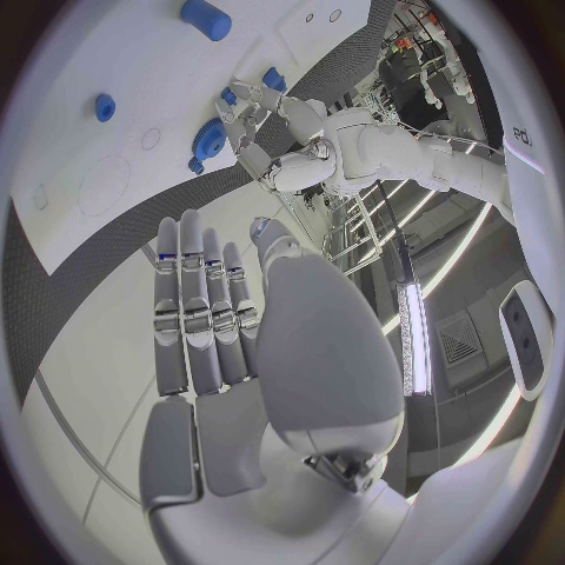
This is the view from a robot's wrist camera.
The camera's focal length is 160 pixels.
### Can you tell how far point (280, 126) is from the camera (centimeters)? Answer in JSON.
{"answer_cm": 36.7}

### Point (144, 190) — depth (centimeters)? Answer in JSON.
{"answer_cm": 16.0}

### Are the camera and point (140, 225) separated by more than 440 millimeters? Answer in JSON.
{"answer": false}

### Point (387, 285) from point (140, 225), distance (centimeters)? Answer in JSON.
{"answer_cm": 260.6}

